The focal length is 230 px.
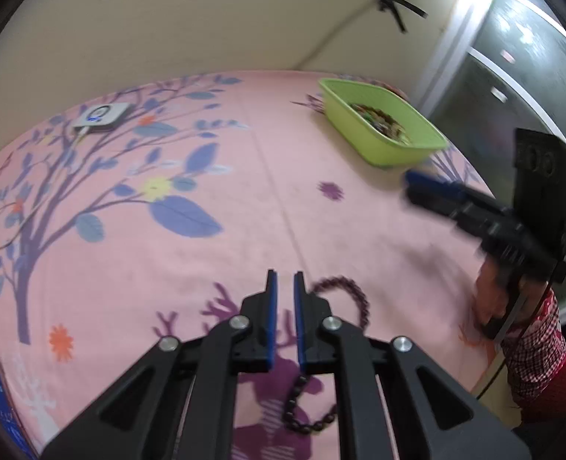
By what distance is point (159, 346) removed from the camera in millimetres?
63

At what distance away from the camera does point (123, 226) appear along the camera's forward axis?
16.7cm

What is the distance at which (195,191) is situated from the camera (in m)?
0.201

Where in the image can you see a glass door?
(521, 73)

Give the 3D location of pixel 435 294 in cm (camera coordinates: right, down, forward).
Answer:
(15.9, 6.8, 19.3)

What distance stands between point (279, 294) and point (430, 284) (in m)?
0.160

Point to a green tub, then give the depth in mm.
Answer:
(392, 154), 241 mm

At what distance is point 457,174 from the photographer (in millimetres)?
332

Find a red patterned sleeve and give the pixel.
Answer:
(536, 347)

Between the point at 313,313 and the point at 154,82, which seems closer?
the point at 313,313

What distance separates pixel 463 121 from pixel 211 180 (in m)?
0.664

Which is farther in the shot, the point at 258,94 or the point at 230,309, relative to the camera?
the point at 258,94

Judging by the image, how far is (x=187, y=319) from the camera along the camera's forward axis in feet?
0.473

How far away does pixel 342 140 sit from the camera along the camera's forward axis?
29.2 centimetres

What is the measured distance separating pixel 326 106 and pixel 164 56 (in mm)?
296

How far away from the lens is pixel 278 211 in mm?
207

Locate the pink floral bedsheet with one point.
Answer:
(318, 228)

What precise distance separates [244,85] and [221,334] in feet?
1.324

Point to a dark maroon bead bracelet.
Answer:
(360,306)

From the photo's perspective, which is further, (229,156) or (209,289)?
(229,156)

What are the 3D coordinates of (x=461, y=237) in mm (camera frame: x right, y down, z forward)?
(247, 11, 245)

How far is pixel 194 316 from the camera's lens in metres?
0.147
